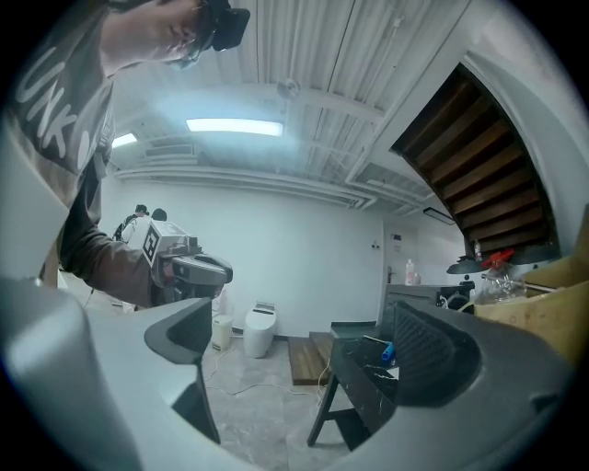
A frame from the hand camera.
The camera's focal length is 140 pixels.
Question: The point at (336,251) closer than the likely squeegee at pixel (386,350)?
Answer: No

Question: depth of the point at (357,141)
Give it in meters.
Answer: 1.585

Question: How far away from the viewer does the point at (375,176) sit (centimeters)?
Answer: 213.3

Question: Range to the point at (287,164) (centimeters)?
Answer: 221.5

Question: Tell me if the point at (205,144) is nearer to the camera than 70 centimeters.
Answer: No

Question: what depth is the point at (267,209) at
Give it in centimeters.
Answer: 241.1

